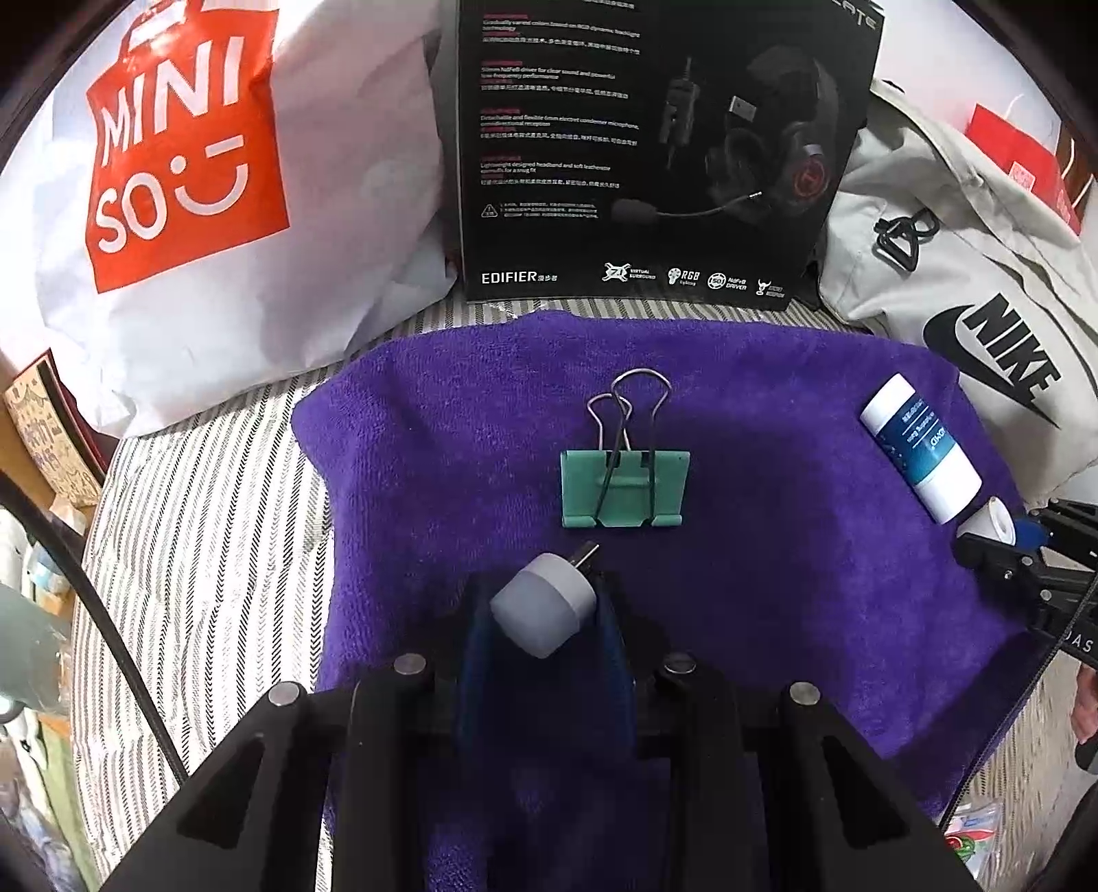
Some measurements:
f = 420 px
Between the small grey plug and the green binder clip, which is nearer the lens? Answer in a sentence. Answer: The small grey plug is the nearer one.
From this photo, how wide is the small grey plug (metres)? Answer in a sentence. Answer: It's about 0.027 m across.
